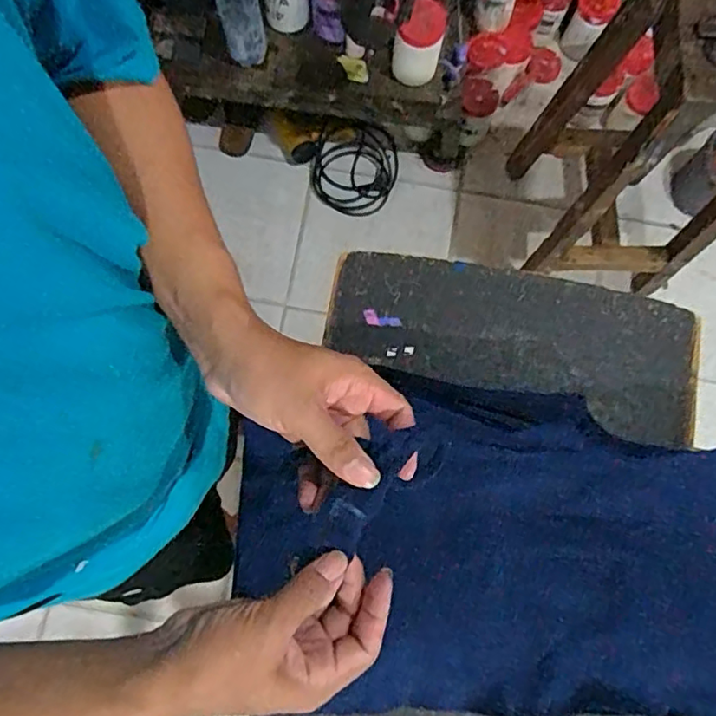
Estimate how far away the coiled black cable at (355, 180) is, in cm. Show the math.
Opposite edges: (353, 120), (353, 217)
Physical size ≈ 26.4 cm
Apparent size = 217 − 120 = 97 px
Focal length ≈ 570 px
Depth = focal length × physical size / apparent size = 570 × 26.4 / 97 = 155.1 cm
